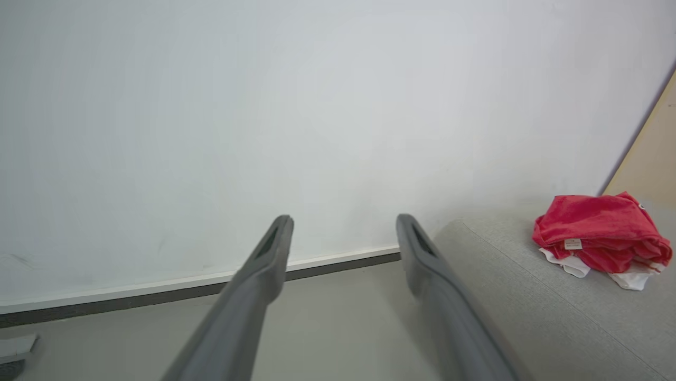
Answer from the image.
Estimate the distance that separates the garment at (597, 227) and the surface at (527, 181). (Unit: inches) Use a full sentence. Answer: The distance of the garment at (597, 227) from the surface at (527, 181) is about 28.3in.
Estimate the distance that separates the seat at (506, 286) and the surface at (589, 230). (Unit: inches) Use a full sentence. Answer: The distance of the seat at (506, 286) from the surface at (589, 230) is about 6.4in.
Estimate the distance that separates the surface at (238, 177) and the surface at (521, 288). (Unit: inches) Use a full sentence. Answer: The distance of the surface at (238, 177) from the surface at (521, 288) is about 23.8in.
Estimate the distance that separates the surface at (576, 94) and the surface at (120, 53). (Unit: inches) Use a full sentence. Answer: The distance of the surface at (576, 94) from the surface at (120, 53) is about 52.1in.
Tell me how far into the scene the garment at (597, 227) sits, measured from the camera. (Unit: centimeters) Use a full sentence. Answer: From the lens, the garment at (597, 227) is about 40.5cm away.
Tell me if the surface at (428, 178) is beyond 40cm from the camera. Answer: Yes.
